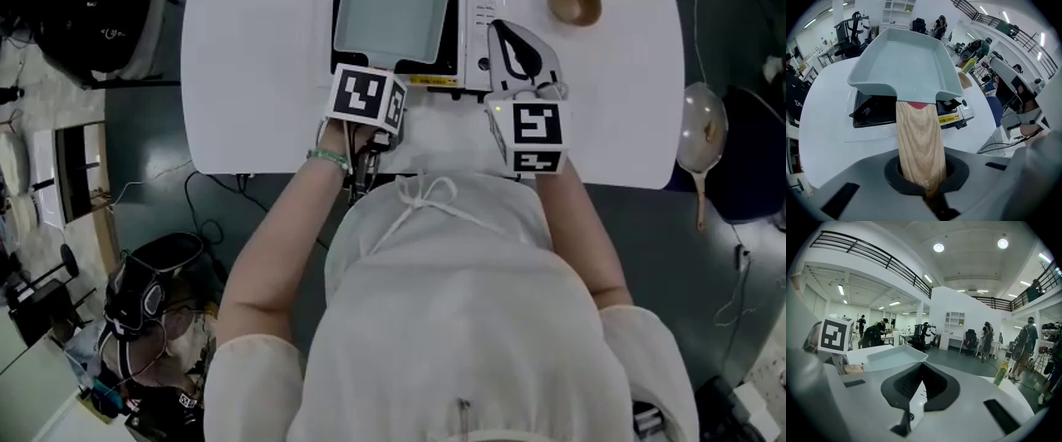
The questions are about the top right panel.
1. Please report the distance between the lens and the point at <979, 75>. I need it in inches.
It's roughly 108.4 in from the lens.
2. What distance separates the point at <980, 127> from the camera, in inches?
Its depth is about 12.1 in.
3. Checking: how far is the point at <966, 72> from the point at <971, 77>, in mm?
About 146 mm, straight-line.
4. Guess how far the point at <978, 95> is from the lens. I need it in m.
It's 0.434 m away.
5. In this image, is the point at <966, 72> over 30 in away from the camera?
no
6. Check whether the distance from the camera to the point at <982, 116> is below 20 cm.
no
